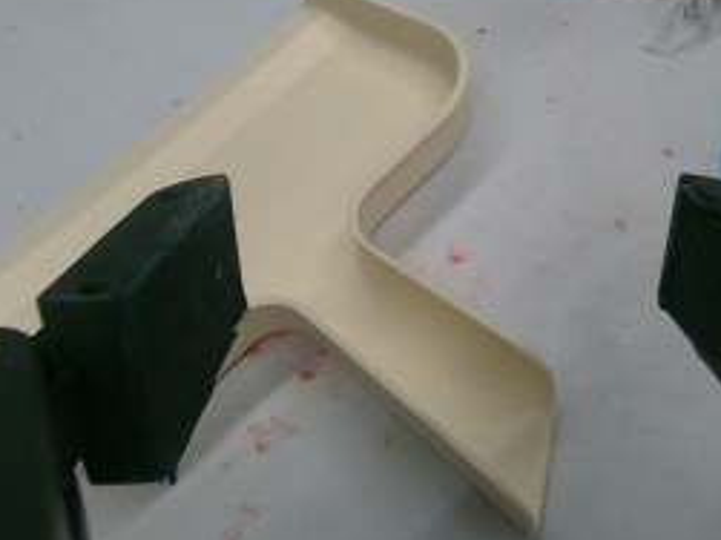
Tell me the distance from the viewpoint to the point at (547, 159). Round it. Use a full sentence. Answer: The point at (547, 159) has a depth from the camera of 18 centimeters.
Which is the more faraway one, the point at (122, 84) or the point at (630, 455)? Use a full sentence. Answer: In terms of distance to the camera, between the point at (122, 84) and the point at (630, 455) the larger belongs to the point at (122, 84).
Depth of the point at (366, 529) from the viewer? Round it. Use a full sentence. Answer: The point at (366, 529) is at a depth of 14 centimeters.
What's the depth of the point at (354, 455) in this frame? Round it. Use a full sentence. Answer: From the lens, the point at (354, 455) is about 15 centimeters away.
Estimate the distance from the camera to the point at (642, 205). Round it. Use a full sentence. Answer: The camera is separated from the point at (642, 205) by 17 centimeters.
